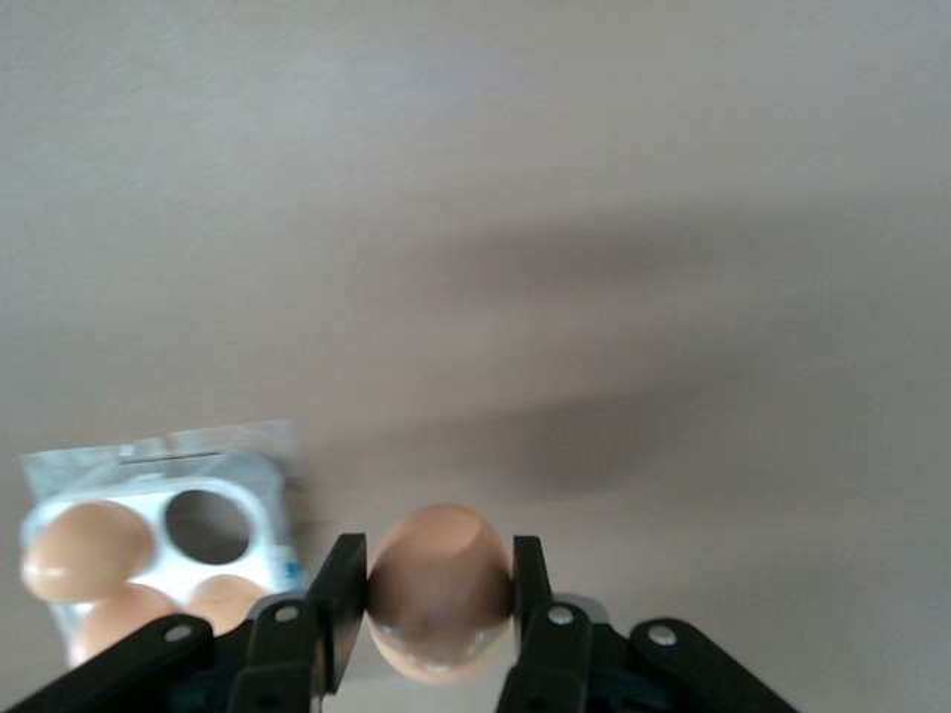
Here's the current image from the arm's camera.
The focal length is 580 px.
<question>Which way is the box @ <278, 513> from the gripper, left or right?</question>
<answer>Left.</answer>
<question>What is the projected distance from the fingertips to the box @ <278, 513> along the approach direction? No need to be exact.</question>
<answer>0.10 meters.</answer>
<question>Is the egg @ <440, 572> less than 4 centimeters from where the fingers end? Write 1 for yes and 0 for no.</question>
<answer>1</answer>
